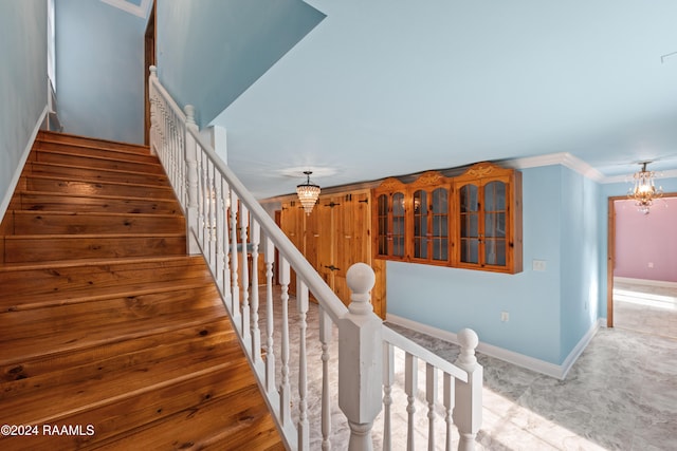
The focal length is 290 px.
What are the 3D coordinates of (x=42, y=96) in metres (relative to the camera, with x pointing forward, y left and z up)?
(2.69, 2.74, 1.20)

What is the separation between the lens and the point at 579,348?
340cm

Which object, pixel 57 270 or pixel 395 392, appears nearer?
pixel 57 270

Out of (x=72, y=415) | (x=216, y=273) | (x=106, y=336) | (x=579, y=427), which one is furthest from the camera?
(x=579, y=427)

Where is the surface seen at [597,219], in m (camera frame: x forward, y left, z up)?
(4.17, -3.72, 0.09)

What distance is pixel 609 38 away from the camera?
1.08m

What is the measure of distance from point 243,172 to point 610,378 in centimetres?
454

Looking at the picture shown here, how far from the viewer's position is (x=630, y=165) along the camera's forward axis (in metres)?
3.38

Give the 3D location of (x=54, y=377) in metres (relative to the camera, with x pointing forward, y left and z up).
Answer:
(1.11, 1.09, -0.58)

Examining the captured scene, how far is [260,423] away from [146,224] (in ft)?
5.14

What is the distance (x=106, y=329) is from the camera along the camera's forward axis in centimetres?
133

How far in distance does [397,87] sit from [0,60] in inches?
79.8

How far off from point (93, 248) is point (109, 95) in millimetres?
3689

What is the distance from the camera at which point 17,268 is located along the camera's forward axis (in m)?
1.34

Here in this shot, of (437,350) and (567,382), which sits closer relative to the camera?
(567,382)

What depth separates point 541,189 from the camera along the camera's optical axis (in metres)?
3.03

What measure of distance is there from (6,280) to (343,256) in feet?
13.0

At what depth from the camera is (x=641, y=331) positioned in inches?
157

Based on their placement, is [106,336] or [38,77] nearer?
[106,336]

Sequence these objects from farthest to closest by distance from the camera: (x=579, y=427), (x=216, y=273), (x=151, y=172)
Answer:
(x=151, y=172) → (x=579, y=427) → (x=216, y=273)

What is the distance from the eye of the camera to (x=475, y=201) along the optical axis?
317 centimetres

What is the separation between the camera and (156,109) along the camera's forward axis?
293cm

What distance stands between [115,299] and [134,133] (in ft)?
13.1
